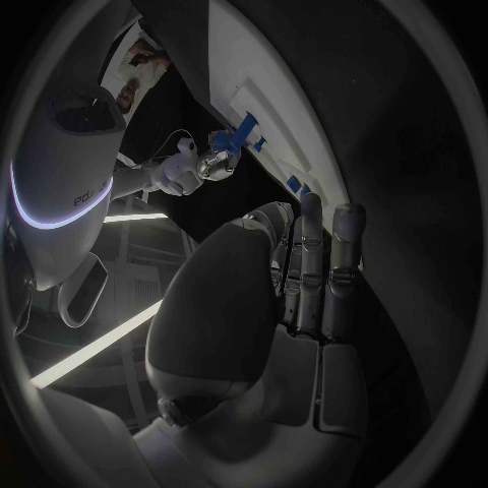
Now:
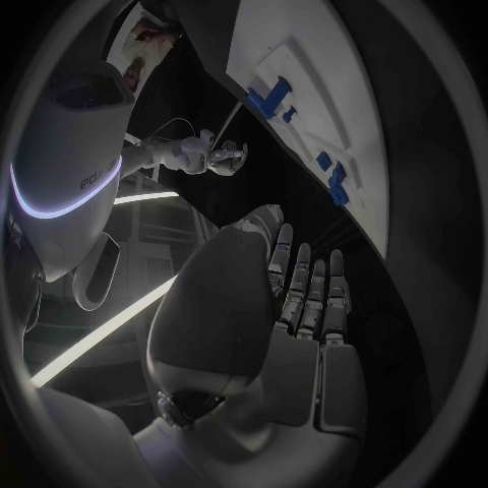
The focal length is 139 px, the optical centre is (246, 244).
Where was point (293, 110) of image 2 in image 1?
[263, 140]
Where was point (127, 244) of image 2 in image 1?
[115, 264]
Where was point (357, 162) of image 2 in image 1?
[319, 183]
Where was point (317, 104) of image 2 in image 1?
[278, 136]
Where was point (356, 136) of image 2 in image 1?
[313, 160]
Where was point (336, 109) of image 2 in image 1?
[293, 138]
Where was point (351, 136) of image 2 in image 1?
[309, 160]
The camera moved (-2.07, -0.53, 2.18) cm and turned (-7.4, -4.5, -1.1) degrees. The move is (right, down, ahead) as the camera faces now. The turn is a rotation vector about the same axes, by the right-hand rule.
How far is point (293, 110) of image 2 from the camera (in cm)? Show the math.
In image 1: (263, 140)
Lens distortion: too large to triangulate
Depth by eye ≈ 15.3 cm
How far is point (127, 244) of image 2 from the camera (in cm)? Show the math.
In image 1: (115, 264)
Lens distortion: too large to triangulate
Depth by eye ≈ 191.4 cm
